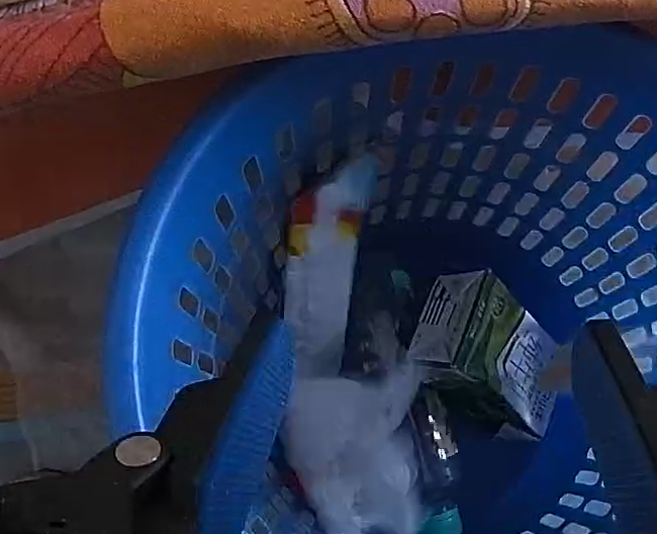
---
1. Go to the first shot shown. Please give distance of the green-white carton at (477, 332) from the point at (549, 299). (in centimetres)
7.2cm
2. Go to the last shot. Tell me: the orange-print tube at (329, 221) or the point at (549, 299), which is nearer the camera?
The orange-print tube at (329, 221)
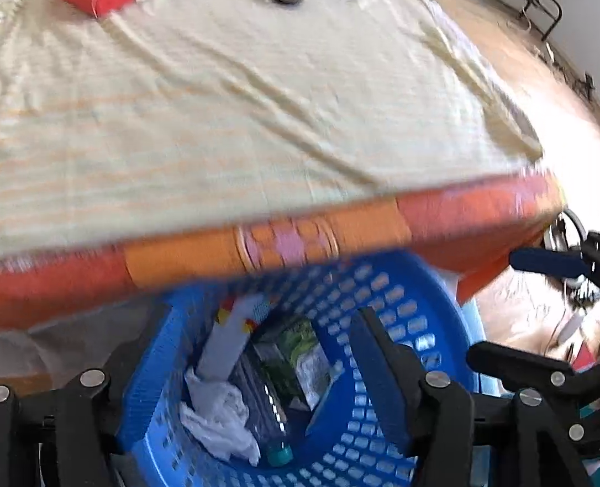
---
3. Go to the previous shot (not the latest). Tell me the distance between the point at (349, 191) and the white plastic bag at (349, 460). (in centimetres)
14.7cm
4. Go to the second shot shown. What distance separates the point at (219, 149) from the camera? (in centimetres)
17.8cm
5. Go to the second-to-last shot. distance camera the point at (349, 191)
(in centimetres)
29.5cm
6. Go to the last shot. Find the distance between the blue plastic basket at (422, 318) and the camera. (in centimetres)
27.9cm
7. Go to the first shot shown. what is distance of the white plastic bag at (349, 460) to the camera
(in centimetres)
33.2cm
